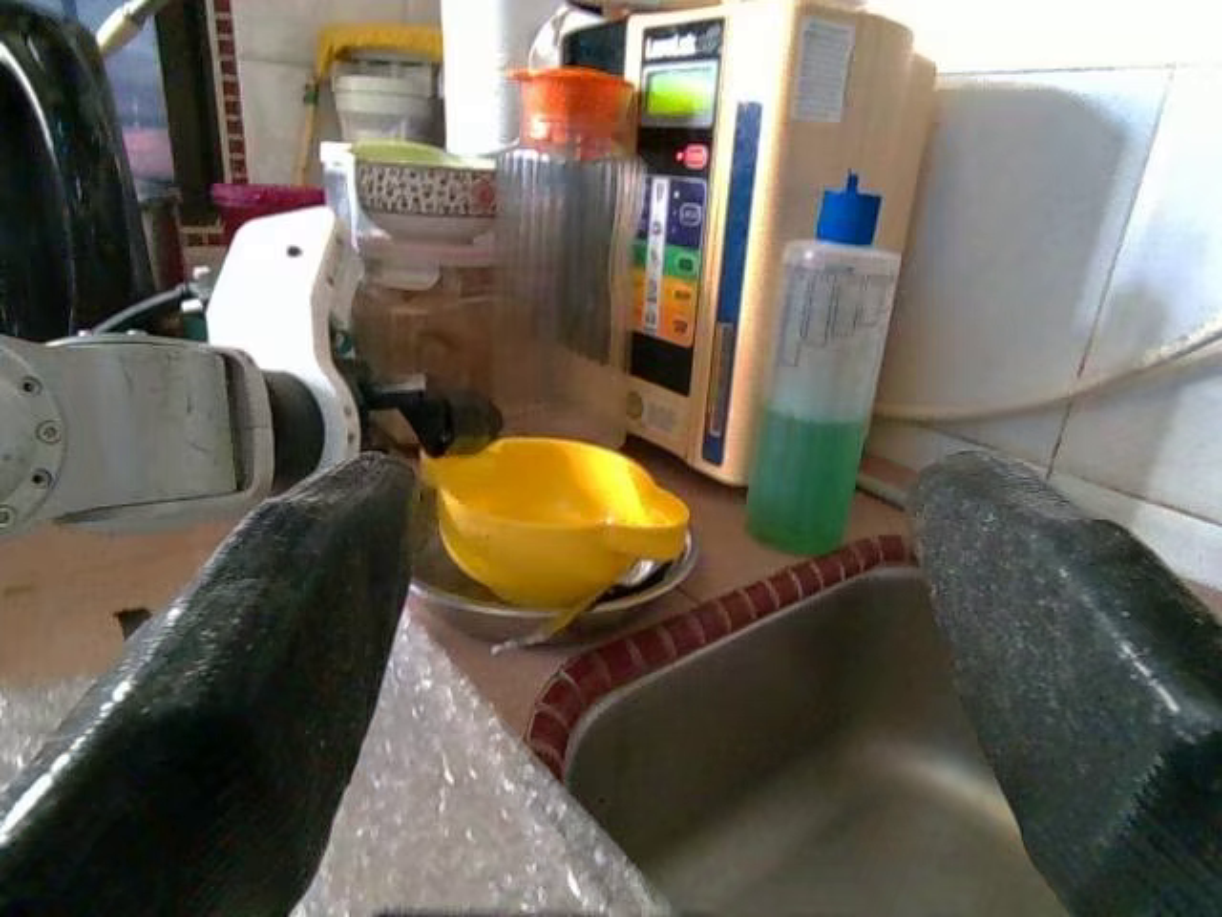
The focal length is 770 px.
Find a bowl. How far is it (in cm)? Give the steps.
Position in the image: (537, 501)
Edges: (445, 547), (663, 489)
Span in the image = √((663 - 445)² + (547 - 489)²) = 226 px
Actual span ≈ 11.0 cm
Distance = focal length · actual span / span in the image = 770 · 11.0 / 226 = 37.5 cm
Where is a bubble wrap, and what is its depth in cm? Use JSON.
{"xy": [451, 822], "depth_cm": 23.3}
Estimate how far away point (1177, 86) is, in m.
0.42
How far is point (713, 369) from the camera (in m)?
0.47
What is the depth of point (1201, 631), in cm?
5.9
